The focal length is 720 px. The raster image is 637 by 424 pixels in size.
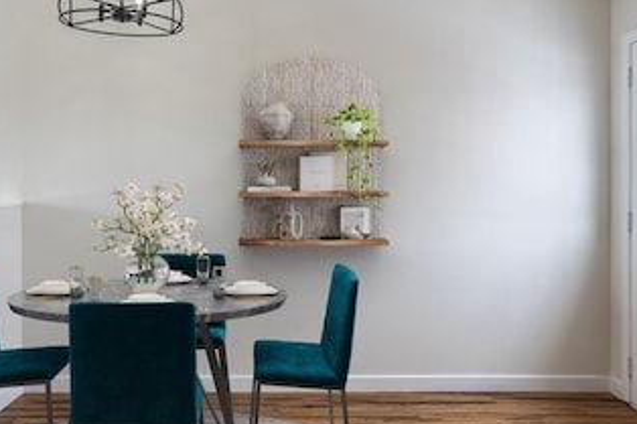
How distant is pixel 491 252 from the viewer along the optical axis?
174 inches

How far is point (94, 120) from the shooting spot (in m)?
4.29

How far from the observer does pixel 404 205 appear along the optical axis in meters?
4.37

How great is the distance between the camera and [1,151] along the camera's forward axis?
4219mm

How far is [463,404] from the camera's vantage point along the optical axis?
4228mm

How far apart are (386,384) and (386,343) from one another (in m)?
0.24

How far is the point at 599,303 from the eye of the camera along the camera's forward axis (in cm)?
446

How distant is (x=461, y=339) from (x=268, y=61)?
203 cm

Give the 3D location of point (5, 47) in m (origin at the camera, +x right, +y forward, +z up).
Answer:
(-1.90, 4.22, 1.00)

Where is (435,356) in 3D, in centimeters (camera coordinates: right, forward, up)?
(69, 445, -86)

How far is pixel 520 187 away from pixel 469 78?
28.4 inches

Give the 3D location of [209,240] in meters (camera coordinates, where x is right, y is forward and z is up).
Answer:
(-0.65, 4.30, -0.17)

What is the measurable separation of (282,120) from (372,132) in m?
0.52

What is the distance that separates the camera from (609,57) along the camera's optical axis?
440cm

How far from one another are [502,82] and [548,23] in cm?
44

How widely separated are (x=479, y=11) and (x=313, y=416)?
8.36 feet

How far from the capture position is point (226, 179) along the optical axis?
431 centimetres

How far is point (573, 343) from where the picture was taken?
14.7ft
